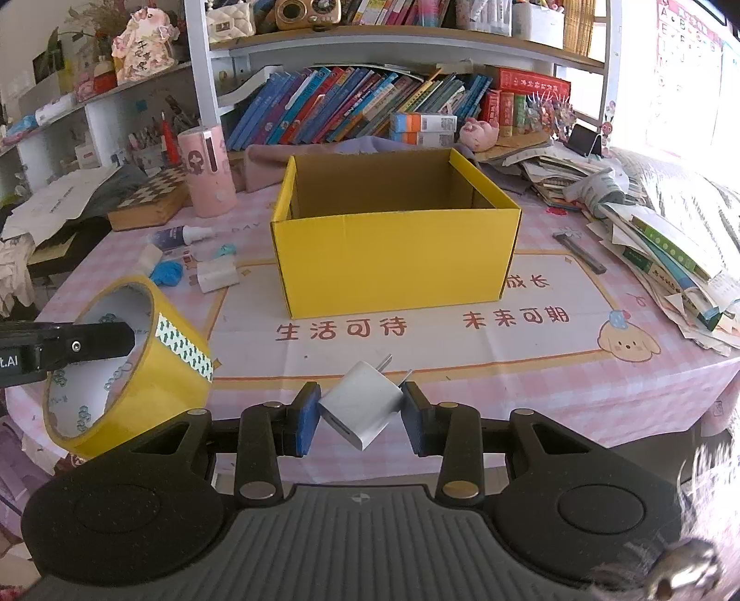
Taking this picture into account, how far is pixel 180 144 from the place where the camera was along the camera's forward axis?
49.2cm

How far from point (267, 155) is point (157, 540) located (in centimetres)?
72.7

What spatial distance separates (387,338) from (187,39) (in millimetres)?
849

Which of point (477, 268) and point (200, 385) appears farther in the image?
point (477, 268)

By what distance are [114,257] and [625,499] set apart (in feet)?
2.226

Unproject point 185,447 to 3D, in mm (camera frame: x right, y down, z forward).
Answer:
(-38, 31, 66)

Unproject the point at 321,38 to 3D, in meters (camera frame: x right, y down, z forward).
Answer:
(-0.079, -0.588, 0.582)

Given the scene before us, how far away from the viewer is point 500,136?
0.707m

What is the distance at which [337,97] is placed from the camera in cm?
69.3

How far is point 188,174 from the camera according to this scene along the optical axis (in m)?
0.526

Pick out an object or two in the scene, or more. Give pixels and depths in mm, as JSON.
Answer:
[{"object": "white charger plug", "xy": [363, 402], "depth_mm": 127}, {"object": "black bar", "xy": [581, 252], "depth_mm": 451}]

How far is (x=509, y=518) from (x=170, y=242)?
1.836 feet

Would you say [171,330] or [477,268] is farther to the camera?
[477,268]

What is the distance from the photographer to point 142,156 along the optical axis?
80.4 centimetres

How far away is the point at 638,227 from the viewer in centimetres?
40.9

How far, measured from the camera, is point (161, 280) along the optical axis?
0.418 metres

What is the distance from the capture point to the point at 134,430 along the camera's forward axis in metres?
0.103

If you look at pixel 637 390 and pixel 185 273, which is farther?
pixel 185 273
